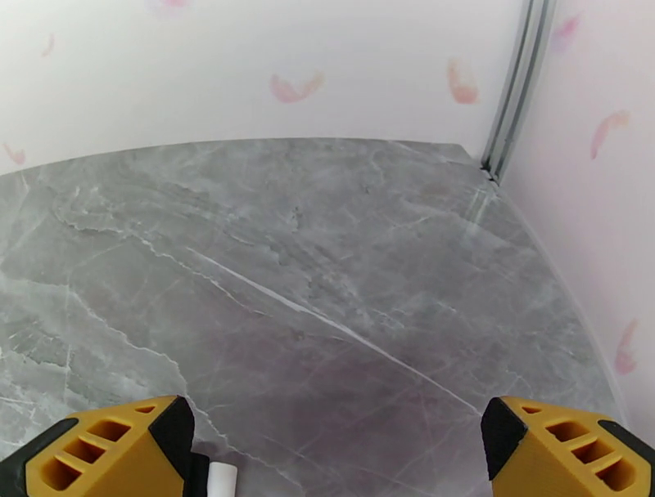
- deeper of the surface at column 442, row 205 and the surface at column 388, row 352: The surface at column 442, row 205.
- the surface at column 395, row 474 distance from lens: 170 mm.
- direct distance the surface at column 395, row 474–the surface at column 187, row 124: 445 mm.
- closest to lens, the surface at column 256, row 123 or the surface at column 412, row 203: The surface at column 412, row 203.
